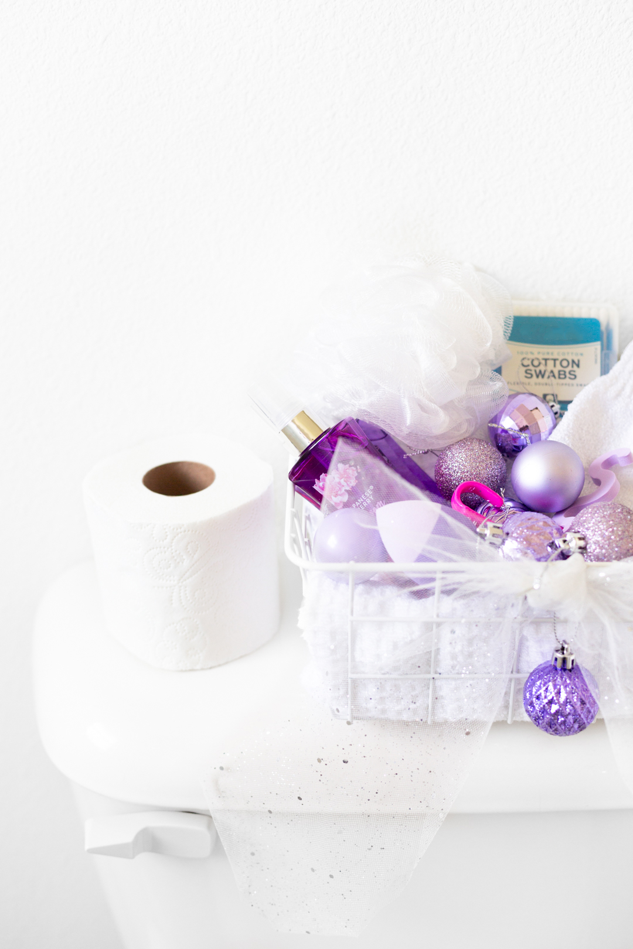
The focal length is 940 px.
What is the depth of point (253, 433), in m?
0.692
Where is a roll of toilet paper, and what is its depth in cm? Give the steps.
Position in the image: (186, 550)
Endpoints: (167, 439), (205, 668)
Apparent span = √((205 − 167)² + (668 − 439)²) = 232 px
Physical span ≈ 14.4 cm
Distance = focal length × physical span / apparent span = 940 × 14.4 / 232 = 58.3 cm
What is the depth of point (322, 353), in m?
0.582
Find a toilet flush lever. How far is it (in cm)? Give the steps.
Position in the image: (151, 834)
Endpoints: (85, 835), (215, 833)
Apparent span = √((215 − 85)² + (835 − 833)²) = 130 px
Physical span ≈ 7.6 cm
Distance = focal length × physical span / apparent span = 940 × 7.6 / 130 = 55.0 cm
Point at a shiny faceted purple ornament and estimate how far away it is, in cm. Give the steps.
Position in the image: (559, 696)
Endpoints: (554, 650), (565, 734)
Apparent span = √((565 − 554)² + (734 − 650)²) = 85 px
Physical span ≈ 4.4 cm
Distance = focal length × physical span / apparent span = 940 × 4.4 / 85 = 48.7 cm
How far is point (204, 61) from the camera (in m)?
0.598
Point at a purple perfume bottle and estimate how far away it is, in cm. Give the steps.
Position in the image: (327, 439)
Endpoints: (254, 406), (443, 499)
Apparent span = √((443 − 254)² + (499 − 406)²) = 211 px
Physical span ≈ 12.8 cm
Distance = focal length × physical span / apparent span = 940 × 12.8 / 211 = 57.0 cm
